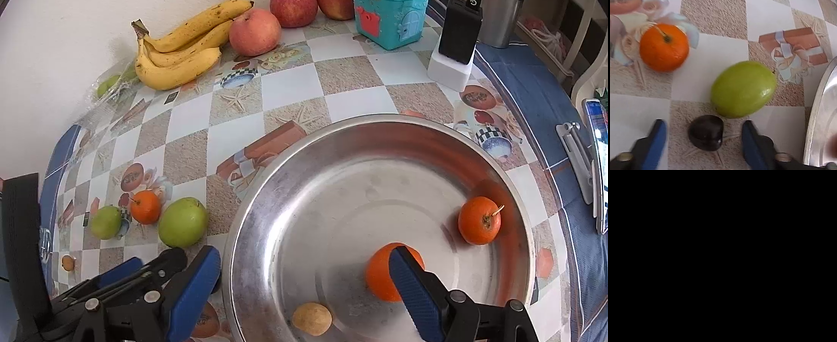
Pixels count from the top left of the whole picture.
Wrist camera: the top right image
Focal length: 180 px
A gripper closing on the dark plum seen at x=706, y=132 needs an opening of about 25 mm.
The image puts the dark plum seen at x=706, y=132 at a depth of 116 mm.
